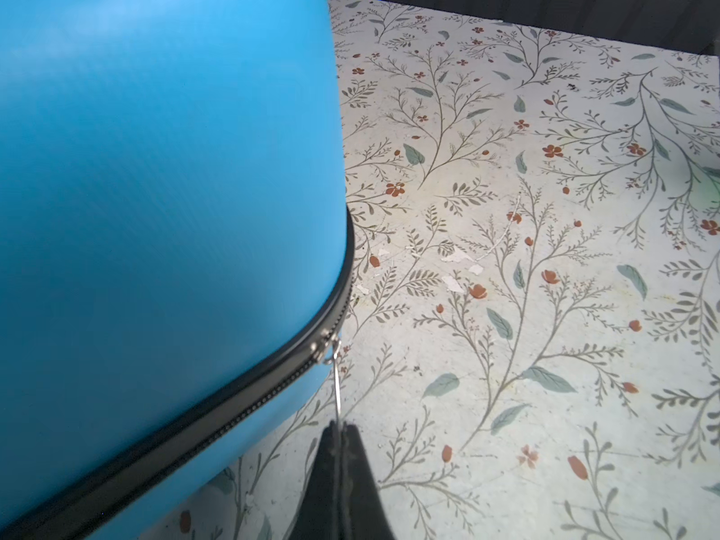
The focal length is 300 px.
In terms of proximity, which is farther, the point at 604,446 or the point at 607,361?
the point at 607,361

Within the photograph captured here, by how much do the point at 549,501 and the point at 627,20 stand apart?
0.599 m

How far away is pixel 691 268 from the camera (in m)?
0.245

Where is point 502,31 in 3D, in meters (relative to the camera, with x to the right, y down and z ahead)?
(0.201, -0.318, 0.447)

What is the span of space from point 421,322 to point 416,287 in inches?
1.06

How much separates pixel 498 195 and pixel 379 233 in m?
0.115

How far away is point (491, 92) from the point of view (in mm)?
369

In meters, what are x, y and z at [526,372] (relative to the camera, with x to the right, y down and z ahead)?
(0.106, 0.062, 0.203)

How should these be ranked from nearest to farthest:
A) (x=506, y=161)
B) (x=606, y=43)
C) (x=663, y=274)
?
(x=663, y=274)
(x=506, y=161)
(x=606, y=43)

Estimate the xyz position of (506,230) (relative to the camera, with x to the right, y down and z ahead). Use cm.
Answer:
(12.1, -3.1, 26.3)

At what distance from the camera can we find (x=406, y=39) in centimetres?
44.1

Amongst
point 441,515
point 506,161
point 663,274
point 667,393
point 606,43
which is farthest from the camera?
point 606,43

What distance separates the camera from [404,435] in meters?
0.182

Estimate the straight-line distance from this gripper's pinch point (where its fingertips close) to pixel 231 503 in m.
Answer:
0.118

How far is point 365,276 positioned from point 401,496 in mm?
133

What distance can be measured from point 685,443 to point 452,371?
12.9 cm

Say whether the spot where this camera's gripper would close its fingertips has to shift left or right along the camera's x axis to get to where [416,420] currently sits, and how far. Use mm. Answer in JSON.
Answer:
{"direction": "right", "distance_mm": 41}

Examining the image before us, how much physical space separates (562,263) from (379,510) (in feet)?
0.799

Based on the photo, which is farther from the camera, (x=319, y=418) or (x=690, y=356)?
(x=690, y=356)

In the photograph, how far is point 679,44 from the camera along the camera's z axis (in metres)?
0.452

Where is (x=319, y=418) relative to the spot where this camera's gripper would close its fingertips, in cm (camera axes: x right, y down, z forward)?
(-1.8, 3.5, 9.2)

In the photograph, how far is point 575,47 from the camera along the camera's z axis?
42.0cm

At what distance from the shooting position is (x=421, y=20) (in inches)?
18.59

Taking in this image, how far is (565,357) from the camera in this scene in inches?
8.22

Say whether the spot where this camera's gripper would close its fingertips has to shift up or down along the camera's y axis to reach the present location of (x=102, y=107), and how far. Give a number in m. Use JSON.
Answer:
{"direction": "up", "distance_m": 0.074}

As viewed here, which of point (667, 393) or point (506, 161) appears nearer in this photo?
point (667, 393)

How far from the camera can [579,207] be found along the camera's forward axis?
0.276m
